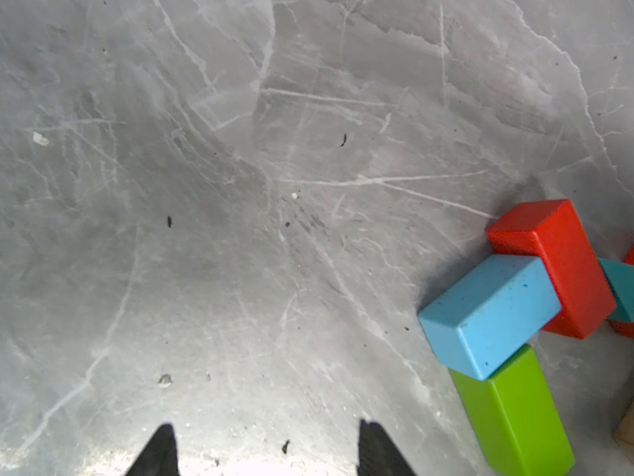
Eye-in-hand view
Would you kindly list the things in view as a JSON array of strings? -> ["red block", "light blue block", "green block", "teal block", "red piece at the right edge", "tan piece at the right edge", "dark gripper fingertips", "grey marbled surface"]
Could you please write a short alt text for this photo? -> Colourful blocks lie on a grey marbled surface, with two dark gripper fingertips at the bottom edge.
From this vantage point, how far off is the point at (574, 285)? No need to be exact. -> The camera is 21 cm from the point at (574, 285).
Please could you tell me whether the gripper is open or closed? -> It is open.
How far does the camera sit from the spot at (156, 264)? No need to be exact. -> Close to 16 cm.
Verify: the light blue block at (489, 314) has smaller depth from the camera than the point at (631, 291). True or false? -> true
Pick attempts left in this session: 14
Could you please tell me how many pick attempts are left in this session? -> There are 14 pick attempts left in this session.
